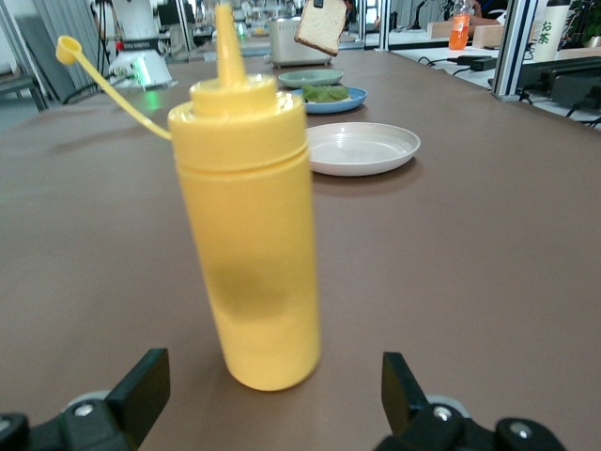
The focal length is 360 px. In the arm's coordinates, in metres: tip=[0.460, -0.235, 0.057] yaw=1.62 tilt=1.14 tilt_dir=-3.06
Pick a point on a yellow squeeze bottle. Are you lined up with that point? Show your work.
Yellow squeeze bottle: at (238, 138)
Spot straight below the gripper: (291, 434)
Gap right in the image ≈ -0.007 m
Gap up in the image ≈ 0.026 m
Image right, in the arm's axes = (cos(yaw), sin(yaw)) = (cos(1.62), sin(1.62)) = (-0.049, 0.999)
Image up, in the arm's axes = (-sin(yaw), cos(yaw)) = (-0.999, -0.049)
Move = gap right × image right + gap up × image up = -0.007 × (-0.049, 0.999) + 0.026 × (-0.999, -0.049) = (-0.026, -0.008) m
Goal = tip + move = (0.460, -0.235) + (-0.026, -0.008) = (0.434, -0.243) m
Length of the move = √((-0.026)² + (-0.008)²) = 0.027 m
Lined up (within 0.02 m)? 0.027 ≥ 0.02, so no
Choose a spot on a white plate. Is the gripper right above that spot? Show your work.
White plate: at (347, 149)
Spot straight below the gripper: (291, 434)
Gap right in the image ≈ 0.081 m
Gap up in the image ≈ 0.432 m
Image right, in the arm's axes = (cos(yaw), sin(yaw)) = (cos(1.62), sin(1.62)) = (-0.049, 0.999)
Image up, in the arm's axes = (-sin(yaw), cos(yaw)) = (-0.999, -0.049)
Move = gap right × image right + gap up × image up = 0.081 × (-0.049, 0.999) + 0.432 × (-0.999, -0.049) = (-0.436, 0.060) m
Goal = tip + move = (0.460, -0.235) + (-0.436, 0.060) = (0.024, -0.175) m
Length of the move = √((-0.436)² + 0.060²) = 0.440 m
Lined up (within 0.02 m)? 0.440 ≥ 0.02, so no
